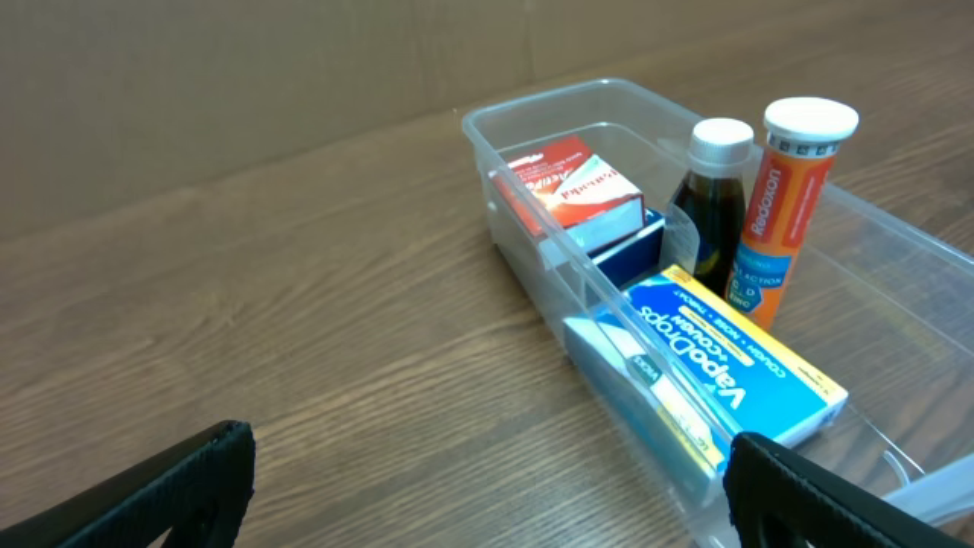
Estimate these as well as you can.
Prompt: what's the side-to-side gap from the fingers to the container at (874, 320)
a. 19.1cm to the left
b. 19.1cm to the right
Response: b

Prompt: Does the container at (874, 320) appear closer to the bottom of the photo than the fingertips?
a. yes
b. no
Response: b

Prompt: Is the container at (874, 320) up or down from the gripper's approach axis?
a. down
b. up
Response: a

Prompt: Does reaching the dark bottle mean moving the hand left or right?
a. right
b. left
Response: a

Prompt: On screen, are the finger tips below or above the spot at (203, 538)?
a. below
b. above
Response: b

